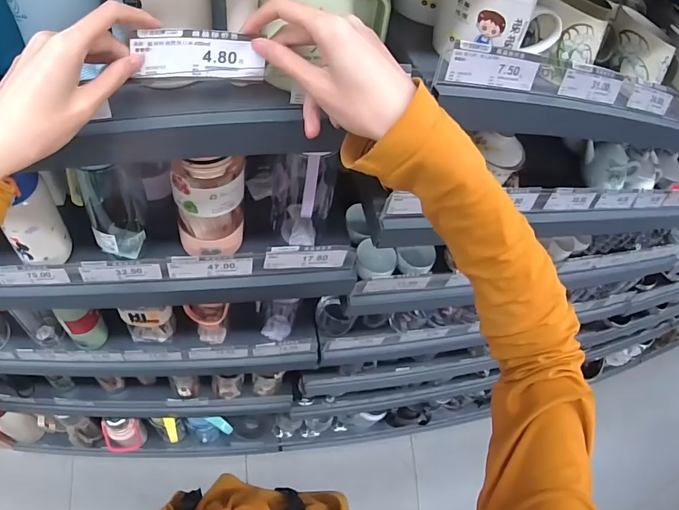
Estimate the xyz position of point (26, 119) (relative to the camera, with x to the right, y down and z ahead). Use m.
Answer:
(-0.171, -0.078, 0.202)

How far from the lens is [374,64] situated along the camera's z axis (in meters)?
0.27

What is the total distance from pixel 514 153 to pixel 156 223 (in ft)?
1.53

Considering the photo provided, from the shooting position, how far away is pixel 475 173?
0.29 metres

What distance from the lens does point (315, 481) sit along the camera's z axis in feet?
5.06

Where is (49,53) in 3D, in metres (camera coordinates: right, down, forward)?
(-0.159, -0.120, 0.204)

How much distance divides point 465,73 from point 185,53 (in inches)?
9.18

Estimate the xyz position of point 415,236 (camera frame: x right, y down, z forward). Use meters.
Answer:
(0.088, -0.020, 0.517)

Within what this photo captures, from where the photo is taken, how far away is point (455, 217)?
316mm

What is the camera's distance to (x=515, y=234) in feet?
1.02

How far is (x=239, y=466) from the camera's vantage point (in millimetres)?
1387

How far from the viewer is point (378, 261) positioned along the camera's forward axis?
65.1 cm

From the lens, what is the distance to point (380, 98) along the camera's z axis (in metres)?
0.27

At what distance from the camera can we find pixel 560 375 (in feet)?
1.06
